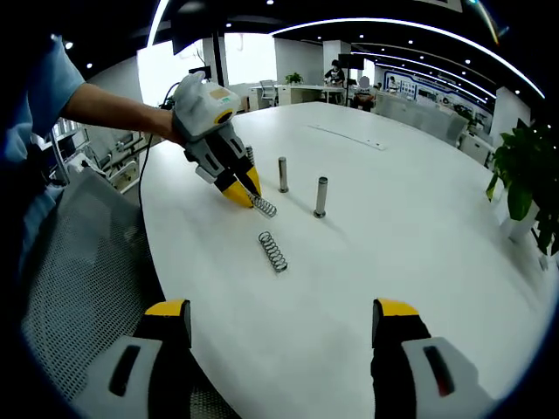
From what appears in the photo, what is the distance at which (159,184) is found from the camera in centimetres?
35.4

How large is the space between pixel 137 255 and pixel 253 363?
228mm

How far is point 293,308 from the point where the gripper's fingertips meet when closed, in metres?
0.045

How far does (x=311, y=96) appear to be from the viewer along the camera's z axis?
3.494m

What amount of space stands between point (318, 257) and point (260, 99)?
4.777 meters

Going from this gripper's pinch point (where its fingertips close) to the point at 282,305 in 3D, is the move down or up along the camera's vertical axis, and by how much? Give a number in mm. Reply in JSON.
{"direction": "down", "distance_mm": 25}

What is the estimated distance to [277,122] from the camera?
65.5 cm

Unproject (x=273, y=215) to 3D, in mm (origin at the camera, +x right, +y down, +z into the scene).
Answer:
(-13, -2, 260)

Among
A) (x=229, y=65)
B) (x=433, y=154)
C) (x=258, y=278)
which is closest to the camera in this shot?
(x=258, y=278)

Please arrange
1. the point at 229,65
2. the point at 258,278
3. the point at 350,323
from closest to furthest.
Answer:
1. the point at 350,323
2. the point at 258,278
3. the point at 229,65

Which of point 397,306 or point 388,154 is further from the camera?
point 388,154

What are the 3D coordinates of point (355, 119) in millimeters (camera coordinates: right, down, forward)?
(340, -453, 725)

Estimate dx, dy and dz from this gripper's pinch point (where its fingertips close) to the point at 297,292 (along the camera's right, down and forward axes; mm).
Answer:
(10, 15, 48)

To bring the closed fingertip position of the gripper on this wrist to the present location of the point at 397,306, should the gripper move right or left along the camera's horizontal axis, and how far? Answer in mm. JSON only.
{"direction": "right", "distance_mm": 61}

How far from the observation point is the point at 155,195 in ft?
1.057

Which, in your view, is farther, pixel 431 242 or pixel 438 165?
pixel 438 165

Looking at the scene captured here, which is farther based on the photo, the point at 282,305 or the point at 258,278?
the point at 258,278

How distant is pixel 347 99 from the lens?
3026 millimetres

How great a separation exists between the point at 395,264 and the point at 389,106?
1081 mm

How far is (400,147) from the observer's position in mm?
478

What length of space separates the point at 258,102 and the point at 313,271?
15.661 ft

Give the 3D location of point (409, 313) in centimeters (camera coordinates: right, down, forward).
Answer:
(6.7, 5.2, 7.1)

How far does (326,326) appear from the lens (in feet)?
0.478

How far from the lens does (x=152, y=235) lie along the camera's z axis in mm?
238

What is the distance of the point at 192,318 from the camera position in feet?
0.494

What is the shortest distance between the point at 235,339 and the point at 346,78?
14.561 ft

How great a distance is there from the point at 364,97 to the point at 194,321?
4443 millimetres
